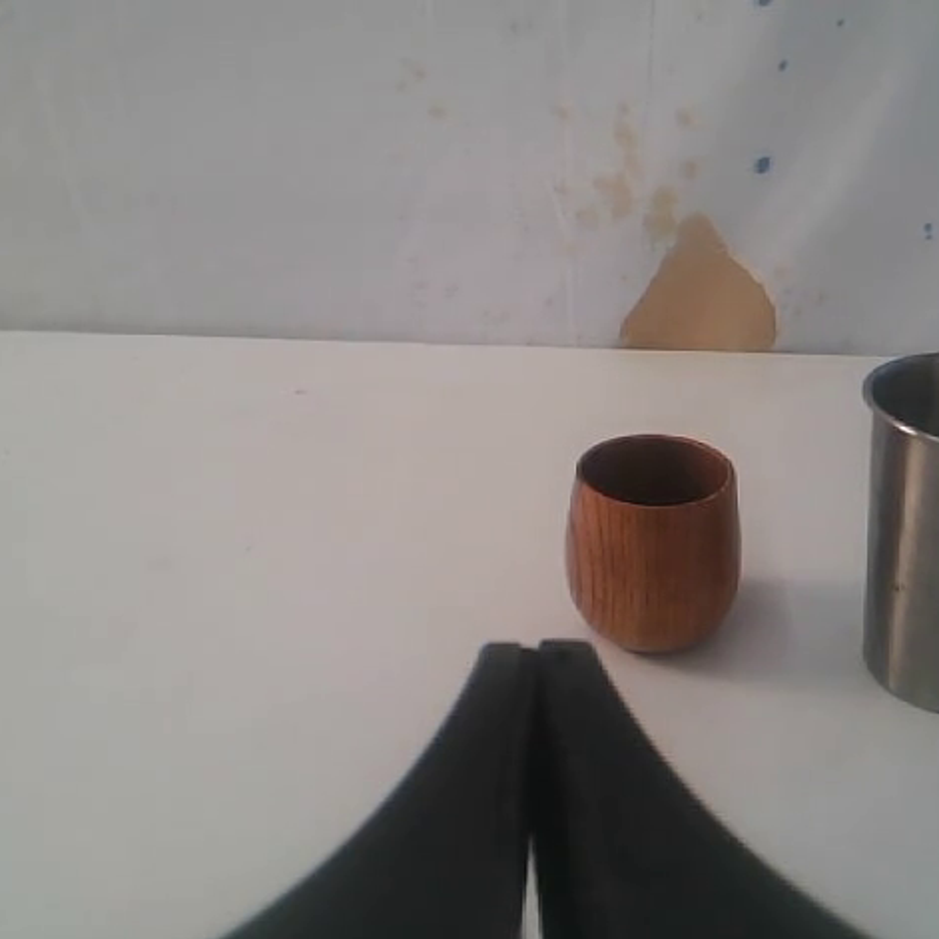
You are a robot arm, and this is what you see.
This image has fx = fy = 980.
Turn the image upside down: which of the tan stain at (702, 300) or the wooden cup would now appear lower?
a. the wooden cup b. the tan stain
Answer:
b.
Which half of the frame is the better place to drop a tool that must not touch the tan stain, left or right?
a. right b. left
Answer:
b.
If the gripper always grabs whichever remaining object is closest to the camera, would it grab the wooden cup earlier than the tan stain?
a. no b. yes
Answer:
b.
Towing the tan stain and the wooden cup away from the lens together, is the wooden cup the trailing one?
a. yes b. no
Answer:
a.
